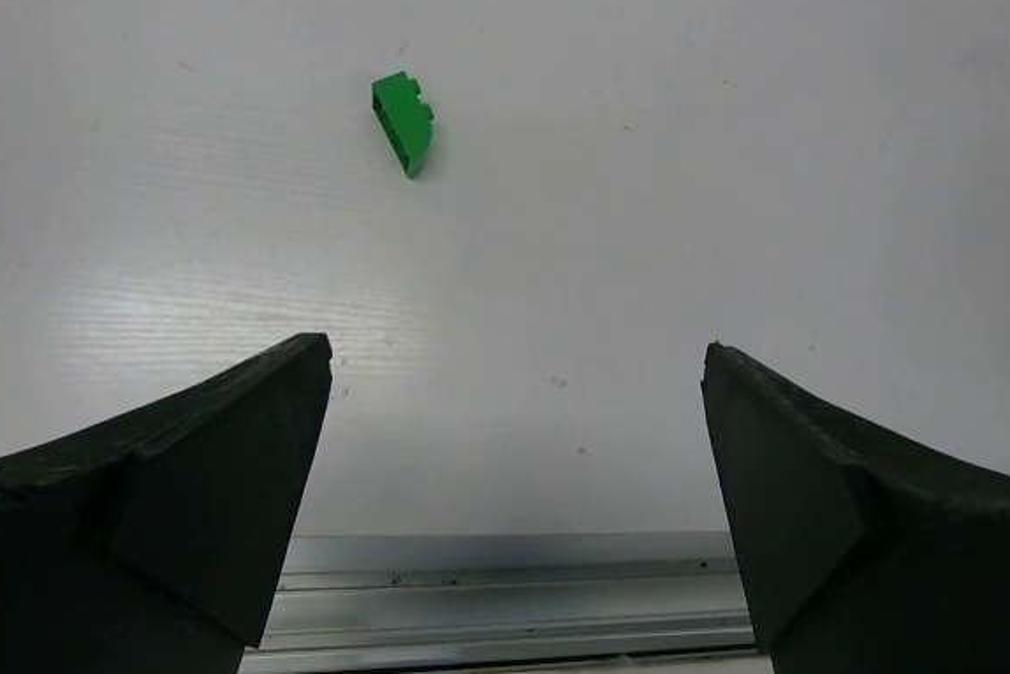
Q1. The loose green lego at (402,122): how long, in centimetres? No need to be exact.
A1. 5 centimetres, roughly.

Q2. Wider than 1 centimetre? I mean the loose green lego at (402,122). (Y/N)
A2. Y.

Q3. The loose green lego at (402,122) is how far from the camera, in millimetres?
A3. It's about 362 millimetres away.

